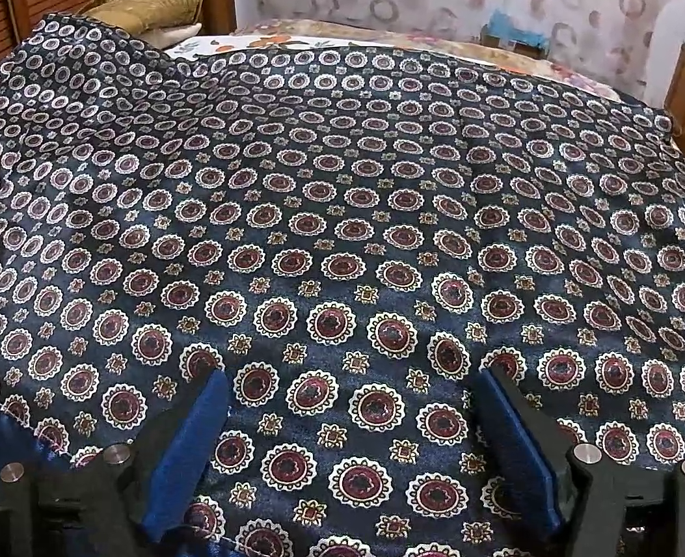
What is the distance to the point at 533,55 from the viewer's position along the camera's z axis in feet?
4.746

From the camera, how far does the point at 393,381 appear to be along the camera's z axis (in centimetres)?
12.9

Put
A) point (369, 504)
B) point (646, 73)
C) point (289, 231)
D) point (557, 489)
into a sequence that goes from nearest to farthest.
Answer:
point (557, 489) < point (369, 504) < point (289, 231) < point (646, 73)

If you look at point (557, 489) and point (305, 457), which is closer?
point (557, 489)

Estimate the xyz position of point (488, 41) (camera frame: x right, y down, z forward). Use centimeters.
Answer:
(66.3, -108.8, 157.5)

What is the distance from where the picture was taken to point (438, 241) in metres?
0.174

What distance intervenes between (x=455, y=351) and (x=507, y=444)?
0.050 m

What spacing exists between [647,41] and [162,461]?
2260mm

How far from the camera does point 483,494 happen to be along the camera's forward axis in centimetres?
10.1

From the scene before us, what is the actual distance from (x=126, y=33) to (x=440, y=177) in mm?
310

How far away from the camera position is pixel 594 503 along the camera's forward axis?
56 mm

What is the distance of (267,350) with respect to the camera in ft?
0.449

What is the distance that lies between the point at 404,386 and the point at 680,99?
2.189 m

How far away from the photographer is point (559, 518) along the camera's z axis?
0.197 ft

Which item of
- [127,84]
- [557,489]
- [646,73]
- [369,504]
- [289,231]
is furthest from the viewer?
[646,73]

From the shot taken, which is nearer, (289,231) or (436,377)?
(436,377)

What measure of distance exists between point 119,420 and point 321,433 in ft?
0.219

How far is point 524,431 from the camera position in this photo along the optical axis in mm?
84

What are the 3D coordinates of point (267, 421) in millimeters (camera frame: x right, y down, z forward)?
(-23, 44, 119)

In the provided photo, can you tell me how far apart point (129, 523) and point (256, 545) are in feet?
0.160

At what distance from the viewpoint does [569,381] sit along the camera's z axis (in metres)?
0.126

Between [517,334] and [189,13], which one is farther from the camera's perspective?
[189,13]

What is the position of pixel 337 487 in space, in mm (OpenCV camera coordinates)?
(-2, 58, 105)
